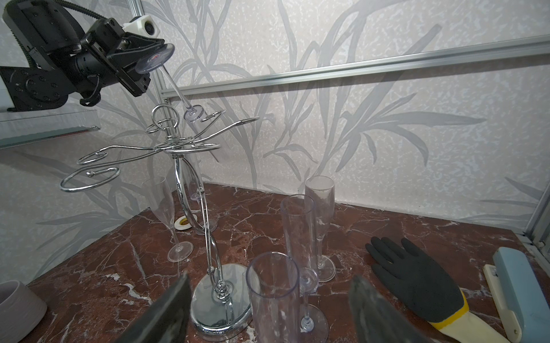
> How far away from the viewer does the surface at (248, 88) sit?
From the viewpoint of this photo, the surface at (248, 88) is 26.9 inches away.
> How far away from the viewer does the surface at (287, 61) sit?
From the viewpoint of this photo, the surface at (287, 61) is 23.4 inches away.
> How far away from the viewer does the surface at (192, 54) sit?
From the viewpoint of this photo, the surface at (192, 54) is 28.7 inches away.
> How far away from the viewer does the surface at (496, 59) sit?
From the viewpoint of this photo, the surface at (496, 59) is 16.1 inches away.
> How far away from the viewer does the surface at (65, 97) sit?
From the viewpoint of this photo, the surface at (65, 97) is 12.7 inches away.
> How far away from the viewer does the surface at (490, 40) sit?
From the viewpoint of this photo, the surface at (490, 40) is 15.9 inches away.
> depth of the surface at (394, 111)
The camera is separated from the surface at (394, 111) by 20.7 inches.
